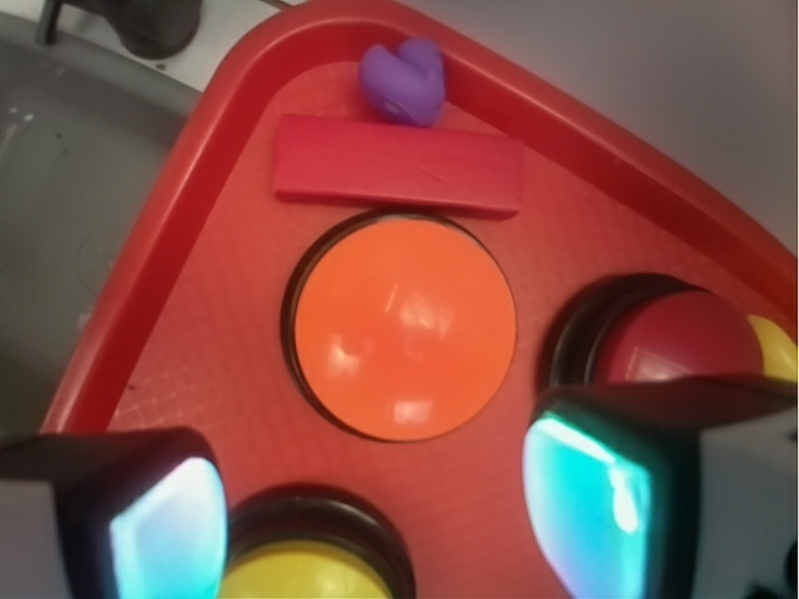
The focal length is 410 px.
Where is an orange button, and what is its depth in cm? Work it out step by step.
Position in the image: (402, 328)
Opposite edges: (282, 327), (516, 327)
Size in pixels = 516 - 282 = 234 px
Actual size ~ 7.5 cm
Distance from the camera = focal length * actual size / size in pixels = 410 * 7.5 / 234 = 13.1 cm
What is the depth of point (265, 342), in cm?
15.5
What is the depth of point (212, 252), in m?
0.151
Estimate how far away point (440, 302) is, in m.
0.125
